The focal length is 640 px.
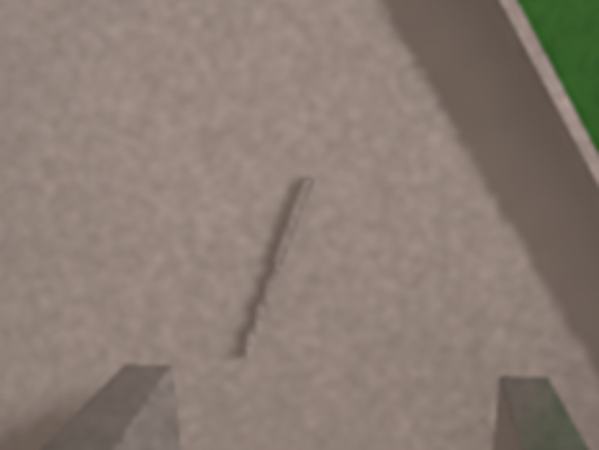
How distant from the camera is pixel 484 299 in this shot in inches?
7.03

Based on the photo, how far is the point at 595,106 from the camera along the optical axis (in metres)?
0.162

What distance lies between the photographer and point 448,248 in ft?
0.578

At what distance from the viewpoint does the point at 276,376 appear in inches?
7.70

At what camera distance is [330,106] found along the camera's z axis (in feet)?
0.562

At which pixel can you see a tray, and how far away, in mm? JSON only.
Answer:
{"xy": [142, 196], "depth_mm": 186}

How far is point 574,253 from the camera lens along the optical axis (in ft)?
0.560
